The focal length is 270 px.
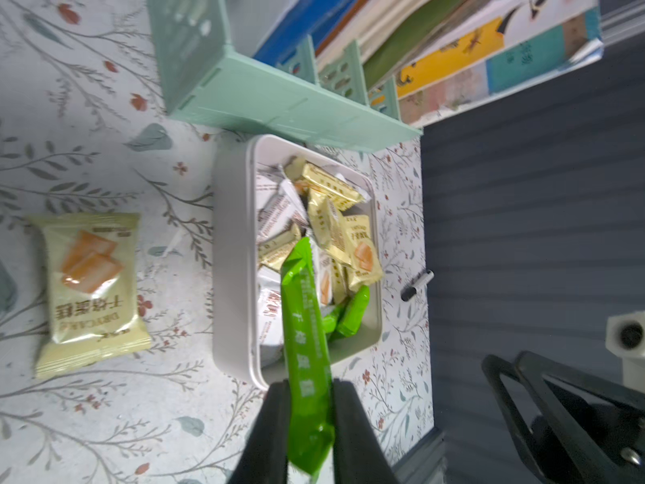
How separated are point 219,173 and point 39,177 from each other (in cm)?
11.0

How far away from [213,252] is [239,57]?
13.4cm

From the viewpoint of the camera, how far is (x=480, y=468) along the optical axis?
1.799 ft

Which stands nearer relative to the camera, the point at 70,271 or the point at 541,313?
the point at 70,271

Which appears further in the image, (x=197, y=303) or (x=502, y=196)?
(x=502, y=196)

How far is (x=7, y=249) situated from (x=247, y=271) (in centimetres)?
12.8

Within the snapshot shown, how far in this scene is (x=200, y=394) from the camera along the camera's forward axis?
205 mm

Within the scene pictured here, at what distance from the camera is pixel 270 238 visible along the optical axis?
9.46 inches

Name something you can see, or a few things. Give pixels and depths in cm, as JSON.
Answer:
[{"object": "storage box", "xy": [233, 259], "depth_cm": 20.2}, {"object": "floral table", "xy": [46, 126], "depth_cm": 15.0}]

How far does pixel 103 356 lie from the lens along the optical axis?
15.3 centimetres

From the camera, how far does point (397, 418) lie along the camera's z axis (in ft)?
1.471

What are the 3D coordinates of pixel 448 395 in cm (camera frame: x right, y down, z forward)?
(26.9, 31.1, 60.2)

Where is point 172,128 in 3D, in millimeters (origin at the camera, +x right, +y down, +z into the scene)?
(-119, -84, 207)

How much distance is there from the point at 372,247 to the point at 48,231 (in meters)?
0.277

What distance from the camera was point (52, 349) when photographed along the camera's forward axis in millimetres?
135

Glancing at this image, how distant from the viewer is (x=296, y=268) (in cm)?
13.2

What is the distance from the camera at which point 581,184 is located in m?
0.525
